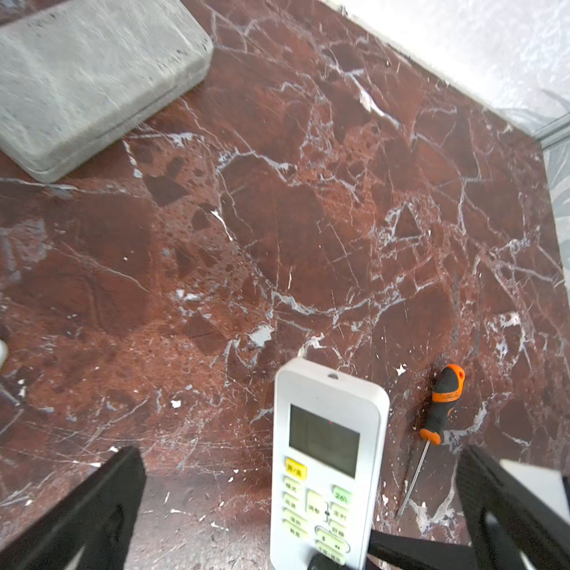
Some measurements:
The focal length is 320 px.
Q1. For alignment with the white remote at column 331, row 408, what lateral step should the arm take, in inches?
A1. Right: 0.6 inches

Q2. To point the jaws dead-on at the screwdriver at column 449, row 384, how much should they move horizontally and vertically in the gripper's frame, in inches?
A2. Right: 6.2 inches and down: 5.8 inches

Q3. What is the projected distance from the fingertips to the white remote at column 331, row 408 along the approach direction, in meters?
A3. 0.042 meters

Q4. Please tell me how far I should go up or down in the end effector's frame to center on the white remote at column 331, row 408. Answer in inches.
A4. Down: 0.9 inches

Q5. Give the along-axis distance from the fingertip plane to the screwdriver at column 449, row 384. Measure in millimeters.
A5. 189 millimeters

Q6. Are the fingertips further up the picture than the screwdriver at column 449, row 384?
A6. No

